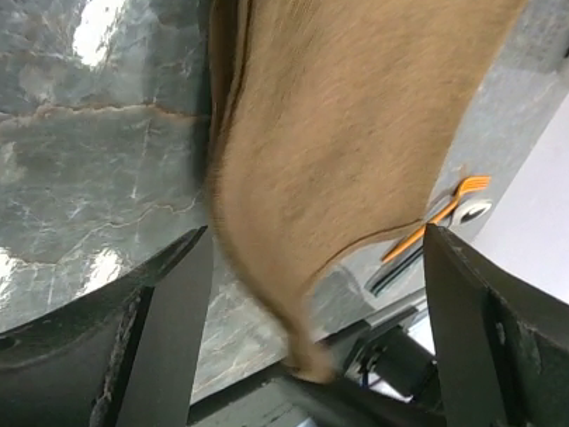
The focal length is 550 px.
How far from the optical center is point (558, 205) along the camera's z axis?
2.744ft

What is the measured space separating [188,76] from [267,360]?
10.90 inches

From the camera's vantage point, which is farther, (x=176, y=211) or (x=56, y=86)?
(x=176, y=211)

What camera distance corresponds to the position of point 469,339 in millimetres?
104

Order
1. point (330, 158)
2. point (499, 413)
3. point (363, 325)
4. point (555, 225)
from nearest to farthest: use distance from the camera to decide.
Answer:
1. point (499, 413)
2. point (330, 158)
3. point (363, 325)
4. point (555, 225)

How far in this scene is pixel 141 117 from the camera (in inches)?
6.83

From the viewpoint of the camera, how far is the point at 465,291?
106 mm

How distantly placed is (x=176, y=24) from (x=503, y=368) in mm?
129

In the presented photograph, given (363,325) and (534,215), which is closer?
(363,325)

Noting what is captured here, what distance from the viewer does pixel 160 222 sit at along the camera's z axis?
8.42 inches

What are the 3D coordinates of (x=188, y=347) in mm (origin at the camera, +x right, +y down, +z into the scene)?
(-21, 29, 126)

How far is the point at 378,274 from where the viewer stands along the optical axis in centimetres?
51.6

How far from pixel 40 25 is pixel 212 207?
10.0cm

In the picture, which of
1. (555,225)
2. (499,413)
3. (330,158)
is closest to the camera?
(499,413)

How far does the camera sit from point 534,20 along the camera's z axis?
43.7 centimetres

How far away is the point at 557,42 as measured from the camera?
1.803 feet

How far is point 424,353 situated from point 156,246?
45.3 centimetres

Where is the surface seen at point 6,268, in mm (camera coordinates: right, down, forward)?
(-82, 16, 170)

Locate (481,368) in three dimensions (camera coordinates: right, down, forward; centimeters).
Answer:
(3.5, 2.7, 9.7)

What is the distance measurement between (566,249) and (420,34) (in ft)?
2.305

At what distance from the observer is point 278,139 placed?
233mm

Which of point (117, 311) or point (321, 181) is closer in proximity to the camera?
point (117, 311)

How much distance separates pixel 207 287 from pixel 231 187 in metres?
0.078
